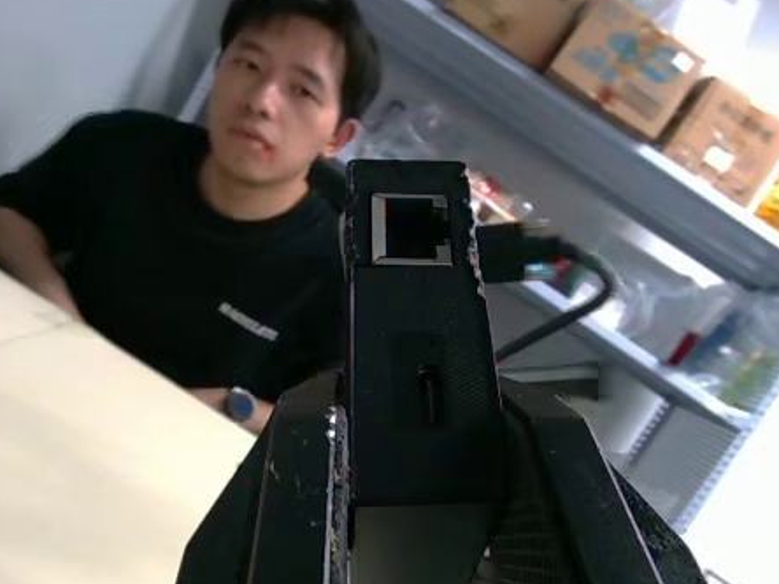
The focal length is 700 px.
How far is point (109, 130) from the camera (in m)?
0.897
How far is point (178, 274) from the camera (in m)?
0.883
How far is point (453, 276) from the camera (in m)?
0.104
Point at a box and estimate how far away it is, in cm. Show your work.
Position in the image: (620, 62)
Endpoints: (575, 30), (682, 101)
Size in pixels = sqrt((682 - 575)**2 + (101 - 30)**2) = 128 px
True size ~ 25.9 cm
Distance = focal length * true size / size in pixels = 700 * 25.9 / 128 = 141.6 cm
